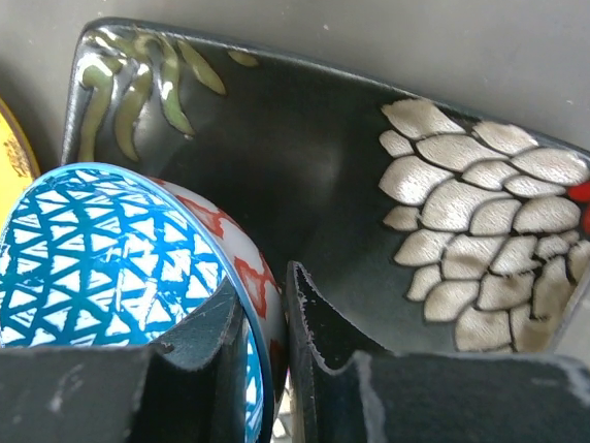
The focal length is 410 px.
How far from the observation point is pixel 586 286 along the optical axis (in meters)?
0.121

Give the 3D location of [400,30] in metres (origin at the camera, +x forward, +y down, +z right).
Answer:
(0.144, -0.068, 0.038)

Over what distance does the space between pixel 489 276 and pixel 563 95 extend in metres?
0.065

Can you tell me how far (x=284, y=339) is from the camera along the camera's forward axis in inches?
4.49

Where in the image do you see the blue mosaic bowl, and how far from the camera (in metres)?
(106, 253), 0.161 metres

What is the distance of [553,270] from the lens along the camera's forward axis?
126mm

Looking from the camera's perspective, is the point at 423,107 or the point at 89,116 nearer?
the point at 423,107

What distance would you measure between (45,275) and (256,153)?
0.094 meters

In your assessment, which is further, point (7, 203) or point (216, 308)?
point (7, 203)

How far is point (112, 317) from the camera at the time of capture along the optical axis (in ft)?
0.554

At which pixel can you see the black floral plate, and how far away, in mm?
(364, 150), 142 mm

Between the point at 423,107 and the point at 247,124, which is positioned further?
the point at 247,124

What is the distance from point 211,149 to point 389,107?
7.1 centimetres

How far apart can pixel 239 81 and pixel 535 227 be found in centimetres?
11.0

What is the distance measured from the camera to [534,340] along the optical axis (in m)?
0.133

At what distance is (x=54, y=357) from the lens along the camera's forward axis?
3.3cm

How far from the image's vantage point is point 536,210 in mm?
126

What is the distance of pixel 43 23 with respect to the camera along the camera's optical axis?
0.595 ft

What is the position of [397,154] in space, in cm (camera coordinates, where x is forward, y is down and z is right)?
(14.0, -2.3, 3.5)
